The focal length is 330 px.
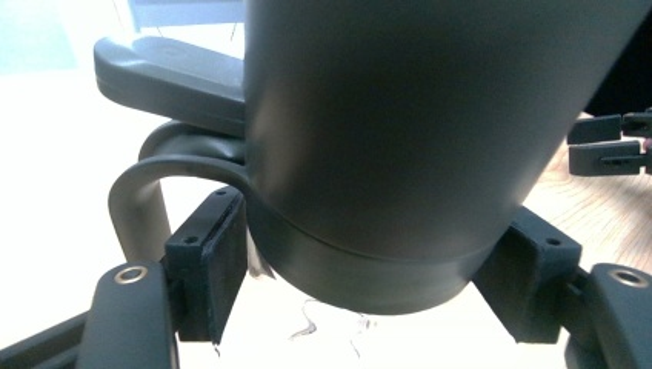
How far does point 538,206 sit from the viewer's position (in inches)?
11.15

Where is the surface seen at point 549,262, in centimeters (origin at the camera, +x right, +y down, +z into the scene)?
(4.8, 1.7, 7.1)

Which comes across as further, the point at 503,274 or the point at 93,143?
the point at 93,143

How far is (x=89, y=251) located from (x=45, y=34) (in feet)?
5.490

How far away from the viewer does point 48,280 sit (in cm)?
18.7

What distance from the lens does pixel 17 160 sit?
0.851 feet

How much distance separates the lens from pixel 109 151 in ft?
0.918

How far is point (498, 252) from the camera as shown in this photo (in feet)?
0.282

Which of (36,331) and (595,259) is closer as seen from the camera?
(36,331)

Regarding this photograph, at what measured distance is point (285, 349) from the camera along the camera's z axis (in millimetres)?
172

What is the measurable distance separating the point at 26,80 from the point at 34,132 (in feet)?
0.390

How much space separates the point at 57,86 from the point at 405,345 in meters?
0.421

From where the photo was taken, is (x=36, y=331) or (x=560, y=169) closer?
(x=36, y=331)

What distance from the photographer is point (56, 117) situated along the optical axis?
312mm

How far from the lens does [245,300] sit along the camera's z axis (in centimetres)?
19.0

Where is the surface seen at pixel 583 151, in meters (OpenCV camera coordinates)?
(0.194, -0.025, 0.249)

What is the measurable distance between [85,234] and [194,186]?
76mm

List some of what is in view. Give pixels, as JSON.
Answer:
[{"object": "curved handle", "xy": [139, 191]}]
